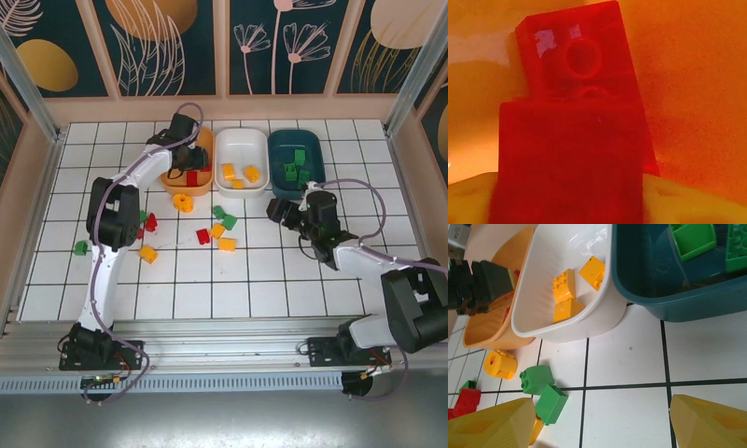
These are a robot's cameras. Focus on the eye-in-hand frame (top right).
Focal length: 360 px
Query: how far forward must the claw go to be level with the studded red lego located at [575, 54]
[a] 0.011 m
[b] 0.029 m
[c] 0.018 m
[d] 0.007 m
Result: [b]
